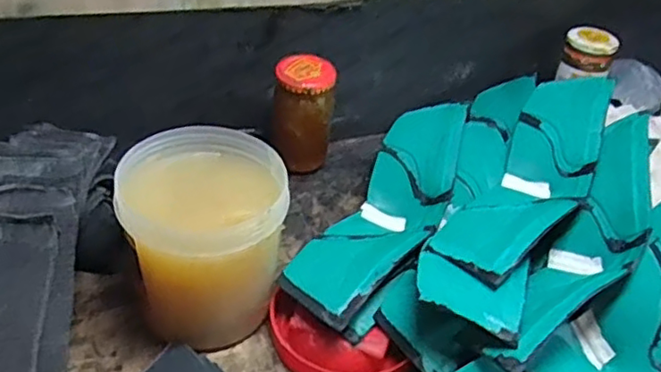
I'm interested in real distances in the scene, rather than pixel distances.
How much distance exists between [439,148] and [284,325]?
0.771 feet

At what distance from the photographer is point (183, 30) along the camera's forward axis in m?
0.629

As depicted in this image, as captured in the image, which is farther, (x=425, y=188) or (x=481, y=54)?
(x=481, y=54)

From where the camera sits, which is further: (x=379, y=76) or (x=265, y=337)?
(x=379, y=76)

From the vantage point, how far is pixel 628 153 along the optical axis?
53.2 centimetres

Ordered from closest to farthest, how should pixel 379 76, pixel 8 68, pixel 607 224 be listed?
1. pixel 607 224
2. pixel 8 68
3. pixel 379 76

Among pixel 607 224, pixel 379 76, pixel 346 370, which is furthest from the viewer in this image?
pixel 379 76

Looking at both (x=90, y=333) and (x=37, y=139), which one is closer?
(x=90, y=333)

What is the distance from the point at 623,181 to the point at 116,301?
42.9cm

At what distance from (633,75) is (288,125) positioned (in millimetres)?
466

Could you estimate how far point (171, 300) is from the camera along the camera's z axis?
45.2 centimetres

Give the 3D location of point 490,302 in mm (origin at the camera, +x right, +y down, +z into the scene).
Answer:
(111, 81, 434)

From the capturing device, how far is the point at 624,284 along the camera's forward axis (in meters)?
0.471

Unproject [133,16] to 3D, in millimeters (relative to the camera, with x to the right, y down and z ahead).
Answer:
(-192, -165, 608)

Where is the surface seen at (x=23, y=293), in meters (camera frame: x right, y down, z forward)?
(-0.206, 0.072, 0.418)

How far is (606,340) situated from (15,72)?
56.9cm

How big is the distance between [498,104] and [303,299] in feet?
1.314

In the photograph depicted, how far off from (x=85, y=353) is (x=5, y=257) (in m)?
0.095

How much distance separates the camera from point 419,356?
18.19 inches

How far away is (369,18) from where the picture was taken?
68.6 cm

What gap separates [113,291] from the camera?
1.684 ft

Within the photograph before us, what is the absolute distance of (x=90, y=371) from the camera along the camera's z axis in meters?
0.456

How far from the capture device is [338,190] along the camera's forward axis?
25.95 inches
